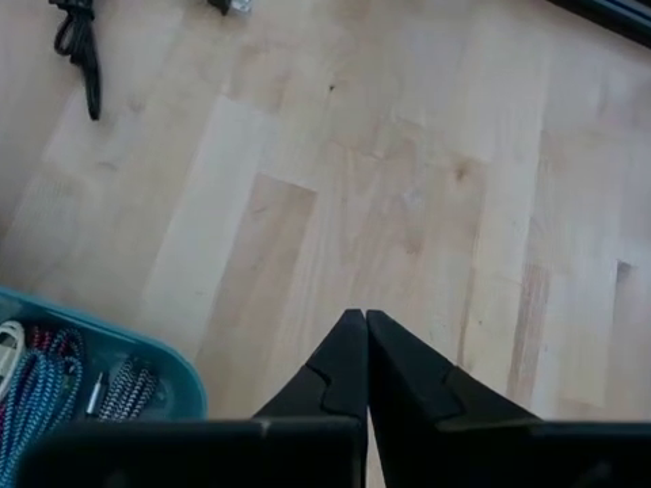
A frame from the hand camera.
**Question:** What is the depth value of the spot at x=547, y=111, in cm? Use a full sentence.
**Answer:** The z-distance from the camera to the spot at x=547, y=111 is 42.0 centimetres.

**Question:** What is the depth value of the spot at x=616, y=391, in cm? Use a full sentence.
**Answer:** The z-distance from the camera to the spot at x=616, y=391 is 36.9 centimetres.

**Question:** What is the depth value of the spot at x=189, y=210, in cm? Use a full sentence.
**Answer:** The z-distance from the camera to the spot at x=189, y=210 is 31.2 centimetres.

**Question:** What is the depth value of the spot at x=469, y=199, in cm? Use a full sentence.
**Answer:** The z-distance from the camera to the spot at x=469, y=199 is 37.4 centimetres.

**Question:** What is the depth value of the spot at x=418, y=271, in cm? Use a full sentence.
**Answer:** The z-distance from the camera to the spot at x=418, y=271 is 34.7 centimetres.

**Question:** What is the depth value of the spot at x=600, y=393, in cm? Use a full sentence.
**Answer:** The z-distance from the camera to the spot at x=600, y=393 is 36.4 centimetres.

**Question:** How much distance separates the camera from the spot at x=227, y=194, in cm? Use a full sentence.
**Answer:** The estimated depth of the spot at x=227, y=194 from the camera is 32.1 centimetres.

